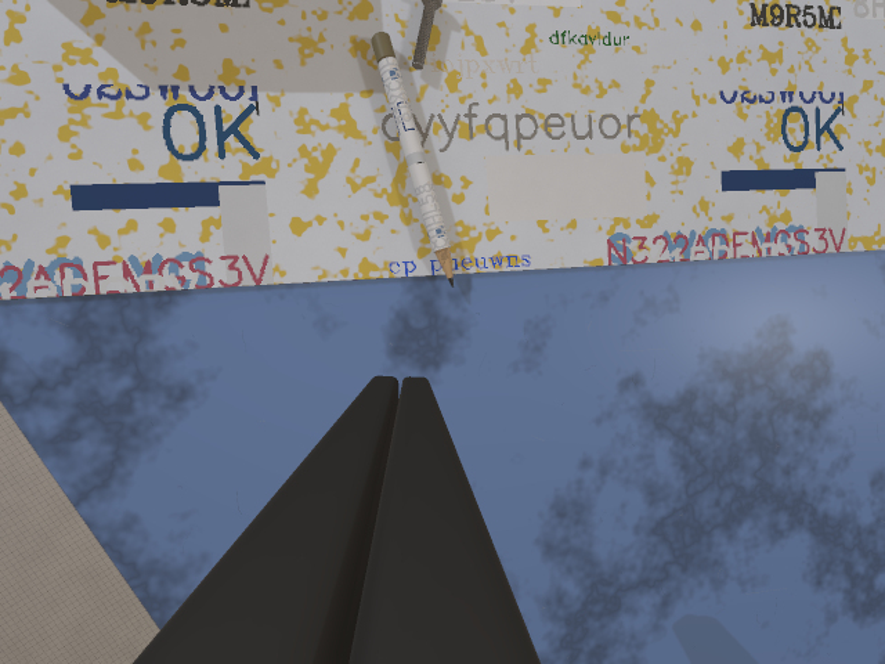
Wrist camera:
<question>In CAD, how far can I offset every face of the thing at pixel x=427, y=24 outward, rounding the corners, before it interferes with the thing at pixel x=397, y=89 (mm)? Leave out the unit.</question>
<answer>7</answer>
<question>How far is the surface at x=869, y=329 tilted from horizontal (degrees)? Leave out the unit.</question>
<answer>0</answer>
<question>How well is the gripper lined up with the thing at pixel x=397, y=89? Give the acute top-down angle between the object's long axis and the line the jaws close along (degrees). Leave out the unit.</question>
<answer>72</answer>
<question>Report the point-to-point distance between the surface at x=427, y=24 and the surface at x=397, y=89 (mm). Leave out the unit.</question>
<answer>37</answer>
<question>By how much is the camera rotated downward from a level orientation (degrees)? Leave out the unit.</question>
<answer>81</answer>
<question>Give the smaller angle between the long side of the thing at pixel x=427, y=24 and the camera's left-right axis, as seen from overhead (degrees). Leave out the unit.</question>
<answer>78</answer>
